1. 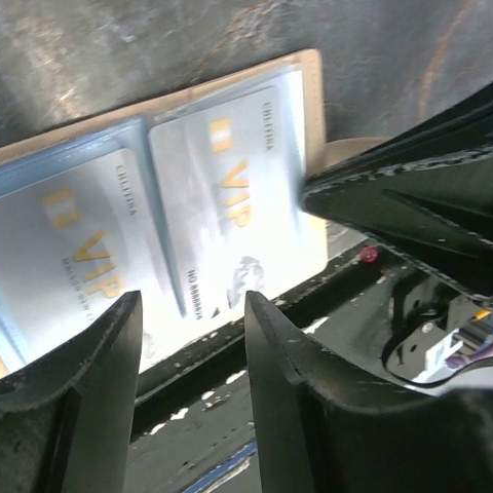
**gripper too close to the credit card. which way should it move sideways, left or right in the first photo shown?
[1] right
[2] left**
1

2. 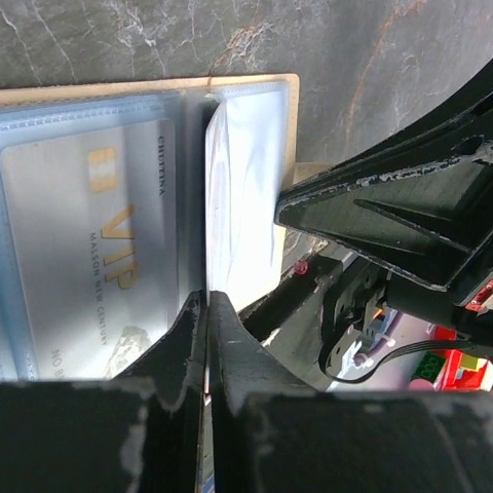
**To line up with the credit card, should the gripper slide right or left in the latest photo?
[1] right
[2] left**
2

